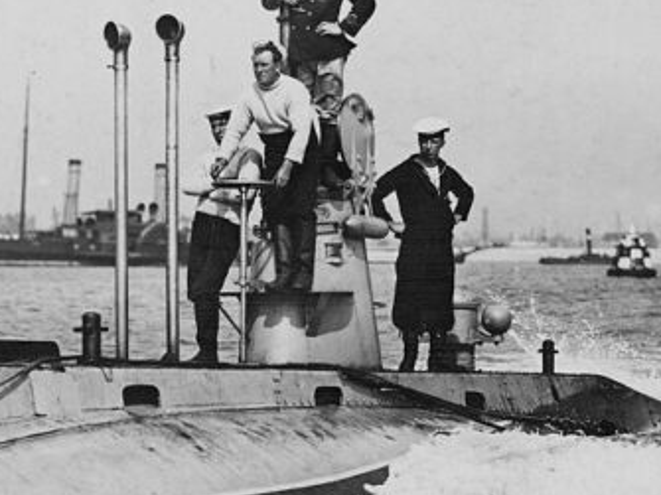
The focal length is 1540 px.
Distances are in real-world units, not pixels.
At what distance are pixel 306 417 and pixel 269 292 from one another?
66.4 inches

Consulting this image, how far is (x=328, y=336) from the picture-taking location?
13946 mm

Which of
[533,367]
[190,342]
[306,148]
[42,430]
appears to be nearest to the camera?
[42,430]

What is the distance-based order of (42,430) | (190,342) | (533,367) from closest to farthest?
(42,430), (533,367), (190,342)

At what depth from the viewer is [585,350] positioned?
36.0m

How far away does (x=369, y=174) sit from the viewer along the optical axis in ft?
47.9

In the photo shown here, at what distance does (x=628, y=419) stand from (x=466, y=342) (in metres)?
1.81

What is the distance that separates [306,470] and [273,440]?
1.36ft

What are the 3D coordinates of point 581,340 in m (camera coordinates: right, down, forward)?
(6.50, 2.40, 40.00)

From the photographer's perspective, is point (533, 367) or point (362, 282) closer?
point (362, 282)

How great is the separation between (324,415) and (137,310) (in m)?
40.4

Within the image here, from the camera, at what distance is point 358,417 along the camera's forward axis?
12710mm

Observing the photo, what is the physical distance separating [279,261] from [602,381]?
3.75 metres

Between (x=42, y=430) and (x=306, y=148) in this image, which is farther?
(x=306, y=148)

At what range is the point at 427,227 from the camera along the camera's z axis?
14.9 meters

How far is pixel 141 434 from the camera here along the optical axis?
11348mm

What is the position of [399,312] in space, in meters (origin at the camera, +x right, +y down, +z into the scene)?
(0.67, 0.63, 14.99)

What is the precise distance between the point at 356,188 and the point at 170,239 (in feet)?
7.79

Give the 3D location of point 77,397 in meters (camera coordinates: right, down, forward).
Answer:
(-1.94, 1.15, 11.87)

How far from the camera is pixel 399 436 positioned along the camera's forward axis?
12543 millimetres

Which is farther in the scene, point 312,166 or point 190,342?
point 190,342

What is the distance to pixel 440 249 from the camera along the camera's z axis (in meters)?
15.0

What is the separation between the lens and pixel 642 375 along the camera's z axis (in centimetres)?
2668
